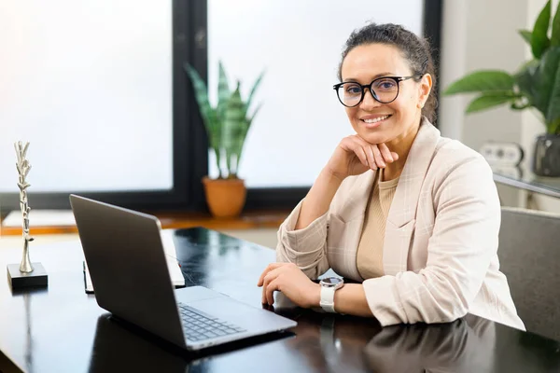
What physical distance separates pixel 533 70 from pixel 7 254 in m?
2.08

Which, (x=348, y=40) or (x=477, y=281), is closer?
(x=477, y=281)

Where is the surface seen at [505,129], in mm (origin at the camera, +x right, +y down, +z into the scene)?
(1084, -276, 3674)

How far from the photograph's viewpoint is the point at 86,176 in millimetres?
3449

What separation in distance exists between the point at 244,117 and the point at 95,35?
29.4 inches

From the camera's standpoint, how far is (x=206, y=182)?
3.44 m

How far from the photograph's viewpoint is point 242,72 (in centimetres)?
359

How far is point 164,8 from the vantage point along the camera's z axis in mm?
3463

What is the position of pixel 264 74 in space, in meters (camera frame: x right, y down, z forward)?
(-0.07, -0.52, 3.52)

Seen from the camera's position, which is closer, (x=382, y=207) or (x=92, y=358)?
(x=92, y=358)

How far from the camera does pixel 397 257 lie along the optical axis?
5.32 feet

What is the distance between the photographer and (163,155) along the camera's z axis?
3.56 m

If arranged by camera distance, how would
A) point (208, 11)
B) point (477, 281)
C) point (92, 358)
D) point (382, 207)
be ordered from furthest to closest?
point (208, 11) > point (382, 207) > point (477, 281) > point (92, 358)

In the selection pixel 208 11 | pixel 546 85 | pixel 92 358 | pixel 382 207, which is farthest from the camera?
pixel 208 11

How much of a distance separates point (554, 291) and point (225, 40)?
7.15ft

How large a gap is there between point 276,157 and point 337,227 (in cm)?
190

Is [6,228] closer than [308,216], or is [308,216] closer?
[308,216]

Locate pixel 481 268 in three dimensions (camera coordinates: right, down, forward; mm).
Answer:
(390, 159, 1483)

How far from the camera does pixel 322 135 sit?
3.73 m

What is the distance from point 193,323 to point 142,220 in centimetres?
26

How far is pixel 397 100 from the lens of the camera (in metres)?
1.69

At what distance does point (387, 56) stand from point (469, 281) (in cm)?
54

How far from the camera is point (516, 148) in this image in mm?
3350
